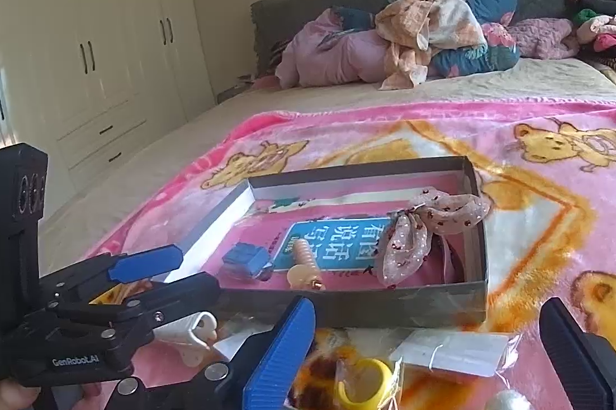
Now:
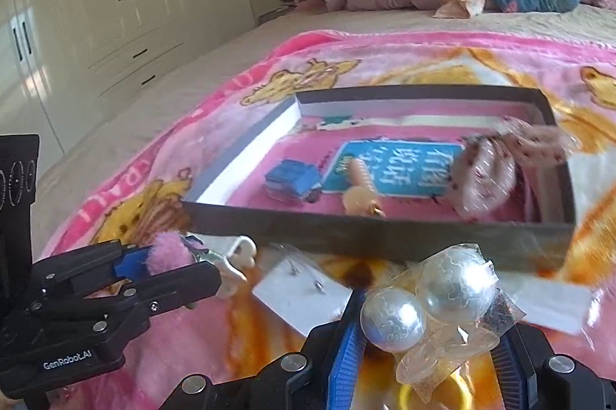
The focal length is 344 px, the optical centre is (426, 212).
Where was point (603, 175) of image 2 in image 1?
[529, 229]
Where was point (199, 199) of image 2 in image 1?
[166, 279]
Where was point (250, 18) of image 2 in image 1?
[210, 95]
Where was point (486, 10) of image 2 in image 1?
[429, 77]
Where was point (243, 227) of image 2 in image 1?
[205, 304]
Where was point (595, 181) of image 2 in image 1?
[520, 236]
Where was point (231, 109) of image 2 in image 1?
[192, 193]
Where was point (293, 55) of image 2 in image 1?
[248, 138]
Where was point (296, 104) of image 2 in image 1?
[249, 189]
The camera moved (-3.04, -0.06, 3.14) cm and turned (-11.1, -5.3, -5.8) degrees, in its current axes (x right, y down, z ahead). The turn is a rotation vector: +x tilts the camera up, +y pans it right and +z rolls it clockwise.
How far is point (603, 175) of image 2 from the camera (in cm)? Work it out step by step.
Match in image 1: (529, 229)
Lens distortion: too large to triangulate
Depth by eye ≈ 28.3 cm
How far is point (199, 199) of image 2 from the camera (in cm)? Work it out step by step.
Match in image 1: (166, 279)
Lens distortion: too large to triangulate
Depth by eye ≈ 25.7 cm
